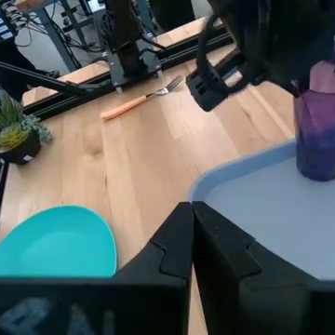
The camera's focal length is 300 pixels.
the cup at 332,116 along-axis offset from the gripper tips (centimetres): 23
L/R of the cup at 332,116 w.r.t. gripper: right
